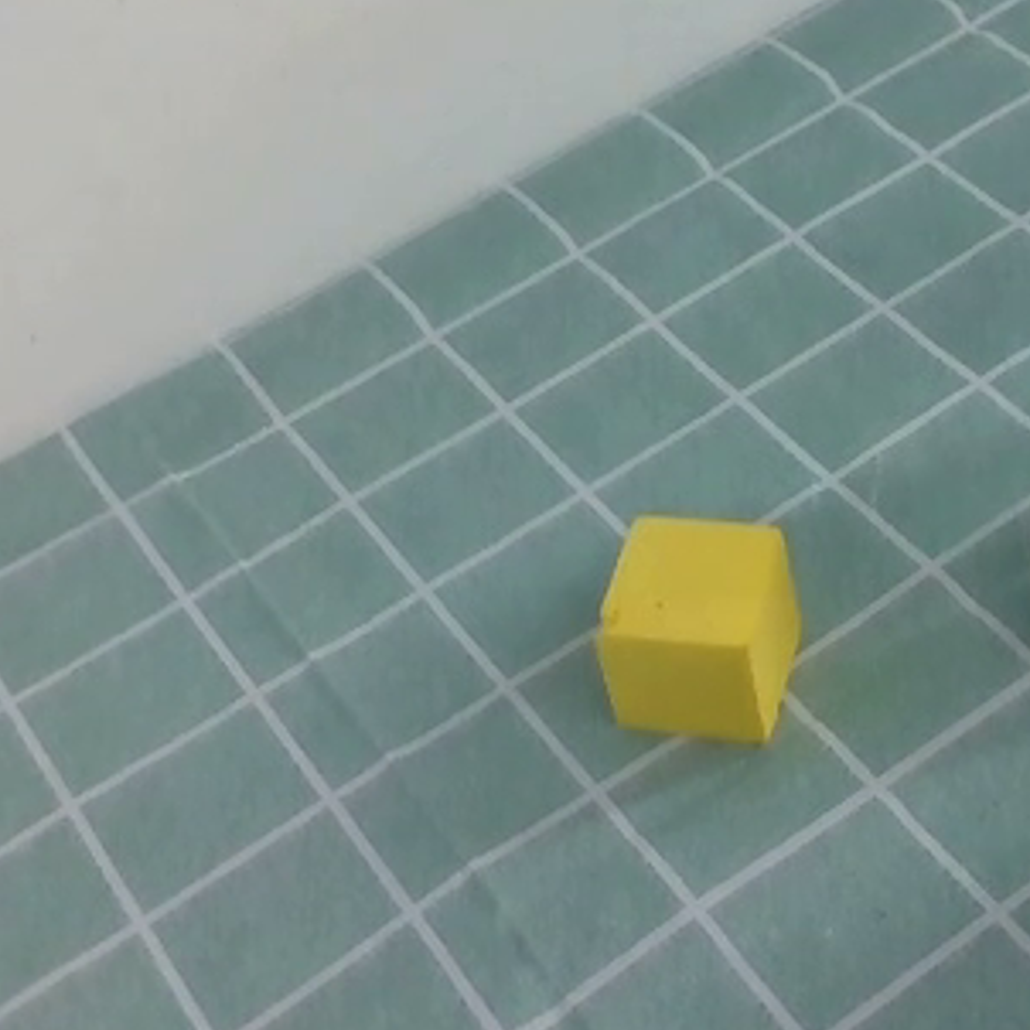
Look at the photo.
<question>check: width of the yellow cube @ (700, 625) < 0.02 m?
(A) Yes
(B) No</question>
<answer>B</answer>
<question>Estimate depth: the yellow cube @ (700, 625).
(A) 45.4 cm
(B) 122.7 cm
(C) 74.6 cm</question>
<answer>A</answer>
